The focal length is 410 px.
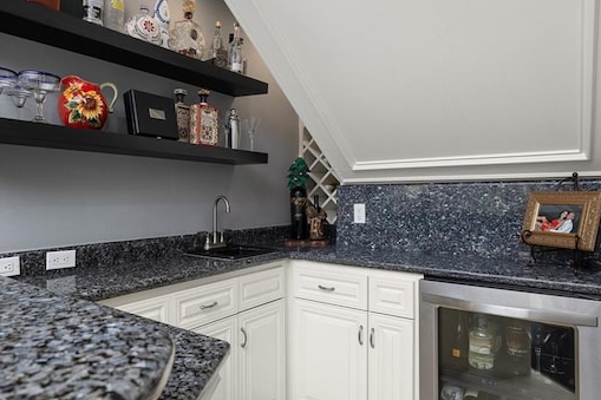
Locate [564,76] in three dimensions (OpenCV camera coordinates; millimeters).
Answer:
(1002, -471, 1640)

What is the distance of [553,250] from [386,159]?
35.6 inches

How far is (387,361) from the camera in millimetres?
1958

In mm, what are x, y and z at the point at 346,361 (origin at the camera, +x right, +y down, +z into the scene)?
(231, 827, 2074)

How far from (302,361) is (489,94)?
1.61 metres

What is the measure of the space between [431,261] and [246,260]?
2.97 feet

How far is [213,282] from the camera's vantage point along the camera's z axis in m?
1.81

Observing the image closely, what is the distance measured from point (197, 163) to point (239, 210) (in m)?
0.46

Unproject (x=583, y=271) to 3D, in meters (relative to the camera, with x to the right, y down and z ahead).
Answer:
(1.17, 0.30, 1.77)

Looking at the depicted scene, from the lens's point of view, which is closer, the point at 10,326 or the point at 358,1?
the point at 10,326

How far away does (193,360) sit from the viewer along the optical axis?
0.62 meters

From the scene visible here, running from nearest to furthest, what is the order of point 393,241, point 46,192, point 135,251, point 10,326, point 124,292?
point 10,326
point 124,292
point 46,192
point 135,251
point 393,241

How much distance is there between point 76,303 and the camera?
0.55 m

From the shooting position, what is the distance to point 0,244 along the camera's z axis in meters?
1.52

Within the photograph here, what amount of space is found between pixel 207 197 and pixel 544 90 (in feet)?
5.76

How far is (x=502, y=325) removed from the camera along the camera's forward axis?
5.82 ft

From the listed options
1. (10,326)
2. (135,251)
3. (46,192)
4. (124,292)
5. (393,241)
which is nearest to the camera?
(10,326)

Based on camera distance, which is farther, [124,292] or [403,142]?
[403,142]

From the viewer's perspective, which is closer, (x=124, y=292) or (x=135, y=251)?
(x=124, y=292)

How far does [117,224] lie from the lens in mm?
1944

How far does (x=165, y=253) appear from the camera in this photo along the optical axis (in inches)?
84.1

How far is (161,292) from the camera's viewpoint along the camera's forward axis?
158 centimetres

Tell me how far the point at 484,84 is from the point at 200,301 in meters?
1.52
